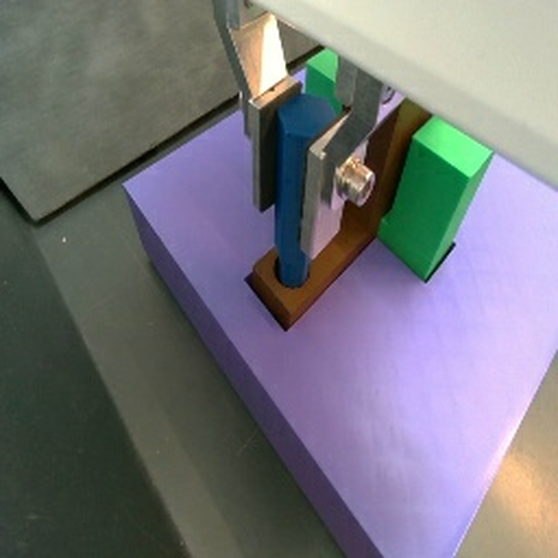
Give me the depth of the point at x=70, y=297. Round it.
About 25 cm.
Less than 20 cm from the camera: is that where the point at x=275, y=155 is? Yes or no?
Yes.
Which is further off, the point at x=491, y=310 or the point at x=18, y=522?
The point at x=491, y=310.
Compute the depth of the point at x=140, y=25 in camera coordinates. Round it.
About 30 cm.
What's the z-distance of the point at x=517, y=478 from the camera? Round it.
About 19 cm.
